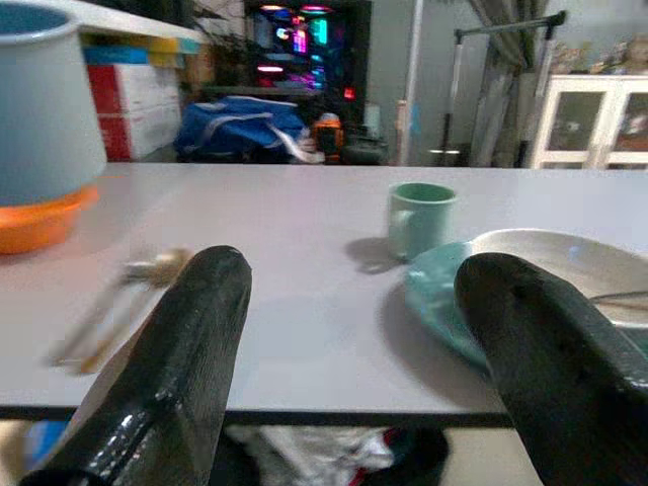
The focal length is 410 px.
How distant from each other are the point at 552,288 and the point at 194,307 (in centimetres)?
6.5

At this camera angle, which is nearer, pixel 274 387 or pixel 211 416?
pixel 211 416

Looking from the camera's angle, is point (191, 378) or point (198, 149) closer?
point (191, 378)

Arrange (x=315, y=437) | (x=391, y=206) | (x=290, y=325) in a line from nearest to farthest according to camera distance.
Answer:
(x=290, y=325) < (x=391, y=206) < (x=315, y=437)

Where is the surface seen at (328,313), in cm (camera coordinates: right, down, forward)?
(0.2, 6.7, 37.2)

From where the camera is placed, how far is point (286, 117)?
3.394ft

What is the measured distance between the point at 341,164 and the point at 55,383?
787 millimetres

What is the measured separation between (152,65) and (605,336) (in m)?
1.18

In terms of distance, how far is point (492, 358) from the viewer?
8.8cm

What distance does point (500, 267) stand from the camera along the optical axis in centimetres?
8.7

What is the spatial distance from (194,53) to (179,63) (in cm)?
8.1

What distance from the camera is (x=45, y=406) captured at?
267 mm

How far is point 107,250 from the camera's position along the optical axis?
1.595ft

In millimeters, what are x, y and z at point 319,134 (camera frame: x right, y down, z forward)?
(-16, -256, 993)

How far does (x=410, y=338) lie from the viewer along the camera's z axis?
0.34 meters

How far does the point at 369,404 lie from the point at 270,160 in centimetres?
81.9

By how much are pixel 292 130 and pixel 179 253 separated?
0.68m

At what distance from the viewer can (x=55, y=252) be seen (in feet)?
1.58

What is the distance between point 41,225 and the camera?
45.8cm

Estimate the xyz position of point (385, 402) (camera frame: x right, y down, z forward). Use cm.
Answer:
(4.0, 11.0, 27.5)

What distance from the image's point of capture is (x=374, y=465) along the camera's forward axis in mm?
804

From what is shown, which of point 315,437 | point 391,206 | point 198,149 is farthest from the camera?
point 198,149

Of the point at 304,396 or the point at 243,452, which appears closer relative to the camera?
the point at 304,396
